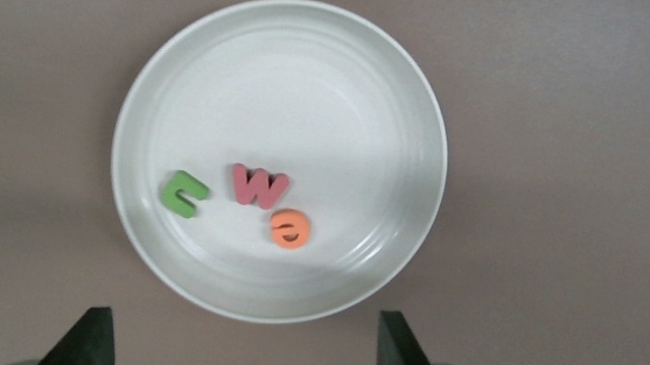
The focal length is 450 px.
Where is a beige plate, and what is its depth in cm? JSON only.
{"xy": [370, 85], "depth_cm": 27.1}
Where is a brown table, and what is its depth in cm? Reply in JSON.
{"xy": [9, 15], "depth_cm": 25.8}
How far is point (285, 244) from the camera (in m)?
0.295
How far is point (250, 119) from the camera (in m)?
0.276
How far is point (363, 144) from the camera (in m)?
0.283
